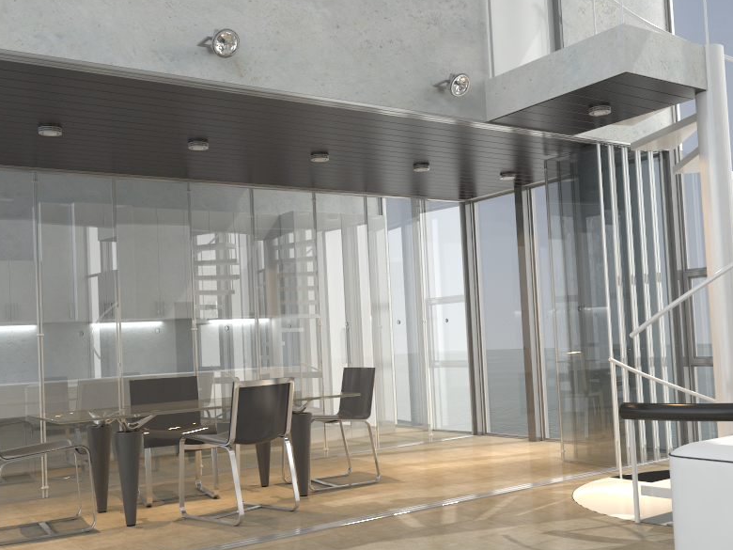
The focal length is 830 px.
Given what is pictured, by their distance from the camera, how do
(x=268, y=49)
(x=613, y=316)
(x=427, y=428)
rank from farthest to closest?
(x=427, y=428) → (x=613, y=316) → (x=268, y=49)

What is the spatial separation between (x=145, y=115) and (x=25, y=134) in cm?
99

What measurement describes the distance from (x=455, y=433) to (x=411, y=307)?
4.98 feet

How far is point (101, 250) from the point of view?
724 centimetres

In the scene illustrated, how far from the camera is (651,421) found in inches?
275

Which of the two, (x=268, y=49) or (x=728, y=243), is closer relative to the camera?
(x=268, y=49)

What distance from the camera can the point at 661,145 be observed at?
6464 millimetres

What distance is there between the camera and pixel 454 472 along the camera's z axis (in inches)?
273

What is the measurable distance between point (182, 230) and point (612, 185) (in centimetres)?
380

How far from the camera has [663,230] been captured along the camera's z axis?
7308mm

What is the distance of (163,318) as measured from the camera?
7.47m

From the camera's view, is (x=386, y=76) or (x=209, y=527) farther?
(x=386, y=76)

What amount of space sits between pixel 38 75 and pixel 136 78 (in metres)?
0.53

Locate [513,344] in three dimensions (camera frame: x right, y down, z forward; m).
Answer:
(1.61, 0.76, 9.09)

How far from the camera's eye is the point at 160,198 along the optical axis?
24.8 ft

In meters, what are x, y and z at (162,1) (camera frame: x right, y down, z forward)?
(-1.15, -1.54, 4.79)

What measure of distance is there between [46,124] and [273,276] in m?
2.96

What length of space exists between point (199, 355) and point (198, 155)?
190cm

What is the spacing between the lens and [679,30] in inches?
291

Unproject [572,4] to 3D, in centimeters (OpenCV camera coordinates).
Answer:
(167, -219, 679)

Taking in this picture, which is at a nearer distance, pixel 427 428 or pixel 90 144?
pixel 90 144

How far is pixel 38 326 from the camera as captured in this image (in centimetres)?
684

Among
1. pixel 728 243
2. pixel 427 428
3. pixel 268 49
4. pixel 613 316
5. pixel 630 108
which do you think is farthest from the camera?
pixel 427 428
